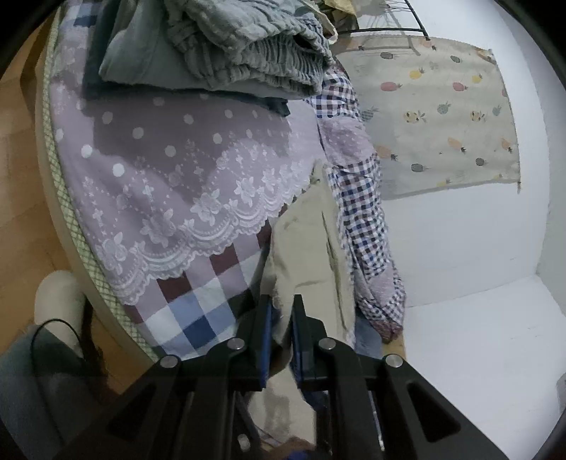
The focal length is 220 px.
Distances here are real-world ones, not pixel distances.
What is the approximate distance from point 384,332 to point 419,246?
0.718 metres

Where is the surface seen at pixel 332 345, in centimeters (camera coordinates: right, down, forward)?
(2.1, 3.9, 7.8)

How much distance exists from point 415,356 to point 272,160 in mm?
1742

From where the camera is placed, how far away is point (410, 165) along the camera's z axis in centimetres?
123.6

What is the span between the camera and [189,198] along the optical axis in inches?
5.83

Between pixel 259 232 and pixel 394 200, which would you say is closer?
pixel 259 232

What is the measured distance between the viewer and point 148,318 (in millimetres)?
134

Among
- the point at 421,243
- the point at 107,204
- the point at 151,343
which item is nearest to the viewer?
the point at 107,204

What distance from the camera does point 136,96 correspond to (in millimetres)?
103

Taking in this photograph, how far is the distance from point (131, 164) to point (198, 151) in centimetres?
5.3

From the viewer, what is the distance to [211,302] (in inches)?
6.77

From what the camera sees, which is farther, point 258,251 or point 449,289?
point 449,289

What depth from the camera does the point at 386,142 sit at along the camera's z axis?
122.1 centimetres

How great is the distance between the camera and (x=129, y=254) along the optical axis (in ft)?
0.410

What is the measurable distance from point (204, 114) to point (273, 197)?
0.377ft

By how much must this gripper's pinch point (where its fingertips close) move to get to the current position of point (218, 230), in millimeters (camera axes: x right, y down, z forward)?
(-47, -46, 38)

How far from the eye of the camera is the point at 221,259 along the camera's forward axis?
0.571 ft

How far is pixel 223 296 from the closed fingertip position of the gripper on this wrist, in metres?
0.068

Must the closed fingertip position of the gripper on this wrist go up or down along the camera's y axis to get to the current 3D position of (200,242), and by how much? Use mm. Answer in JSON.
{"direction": "up", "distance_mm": 37}

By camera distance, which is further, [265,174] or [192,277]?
[265,174]

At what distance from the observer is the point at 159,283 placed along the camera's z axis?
0.464 ft

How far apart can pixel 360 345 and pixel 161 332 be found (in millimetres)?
1348

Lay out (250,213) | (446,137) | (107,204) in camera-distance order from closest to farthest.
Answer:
(107,204) < (250,213) < (446,137)

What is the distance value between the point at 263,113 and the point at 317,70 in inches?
3.17

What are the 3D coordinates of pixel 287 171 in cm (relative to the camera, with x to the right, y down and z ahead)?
(1.2, -9.5, 27.1)

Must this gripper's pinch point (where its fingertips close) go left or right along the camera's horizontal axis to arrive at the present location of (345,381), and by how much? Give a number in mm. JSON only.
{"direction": "right", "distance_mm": 22}

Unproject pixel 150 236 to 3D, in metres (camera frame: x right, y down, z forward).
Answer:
(-0.090, -0.006, 0.134)
